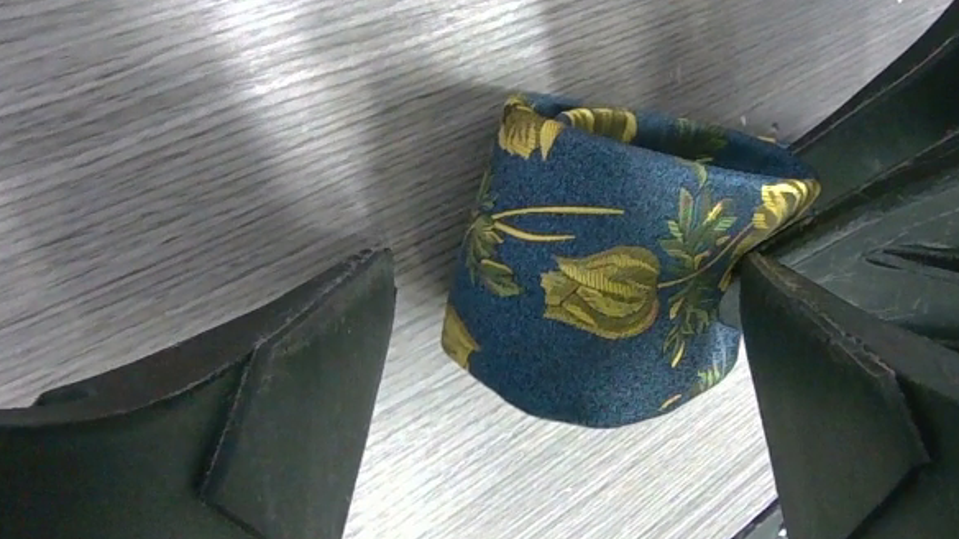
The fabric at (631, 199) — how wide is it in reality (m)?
Roughly 0.052m.
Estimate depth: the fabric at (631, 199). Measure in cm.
Roughly 12.5cm.
